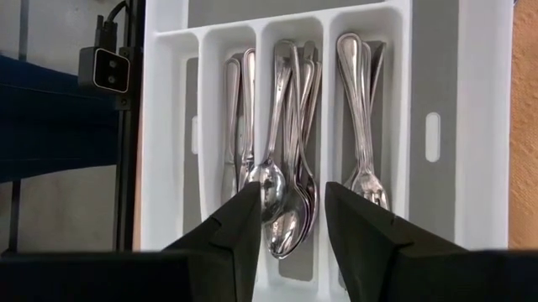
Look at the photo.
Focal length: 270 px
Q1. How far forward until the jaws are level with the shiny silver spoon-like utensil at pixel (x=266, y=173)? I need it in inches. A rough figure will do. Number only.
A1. 5

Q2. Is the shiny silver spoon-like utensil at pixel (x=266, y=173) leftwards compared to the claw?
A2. Yes.

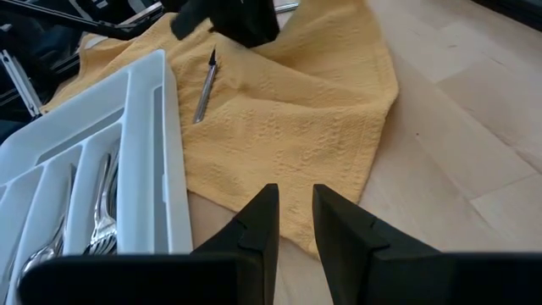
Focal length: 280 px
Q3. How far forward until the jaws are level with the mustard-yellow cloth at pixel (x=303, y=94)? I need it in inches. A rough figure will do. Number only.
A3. 8

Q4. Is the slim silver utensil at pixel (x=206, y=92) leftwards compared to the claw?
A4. Yes.

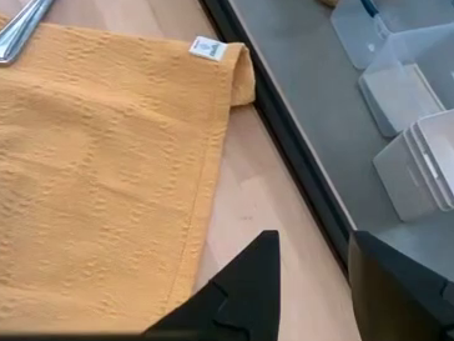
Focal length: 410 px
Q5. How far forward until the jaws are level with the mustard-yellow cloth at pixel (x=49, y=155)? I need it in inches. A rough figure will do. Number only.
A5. 8

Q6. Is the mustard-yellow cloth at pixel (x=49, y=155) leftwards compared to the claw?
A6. Yes.

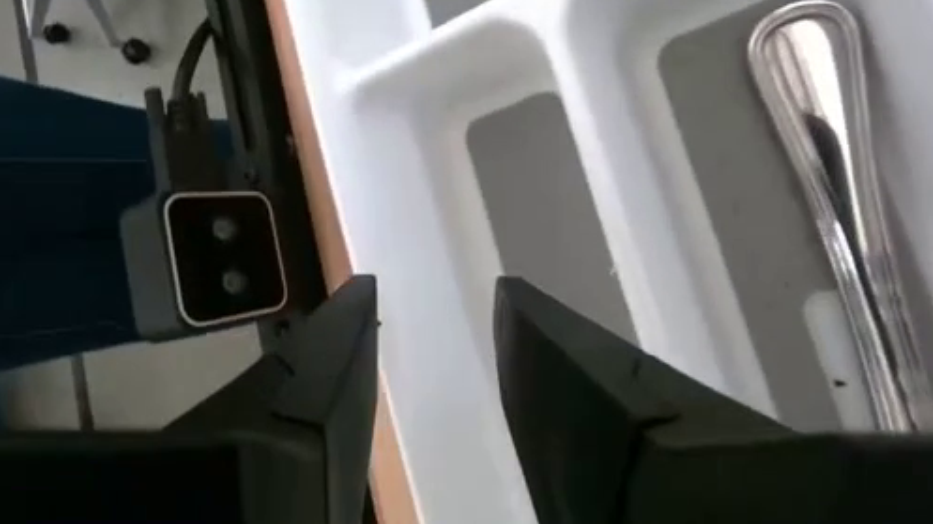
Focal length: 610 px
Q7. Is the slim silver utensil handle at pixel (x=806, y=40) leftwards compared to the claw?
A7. No.

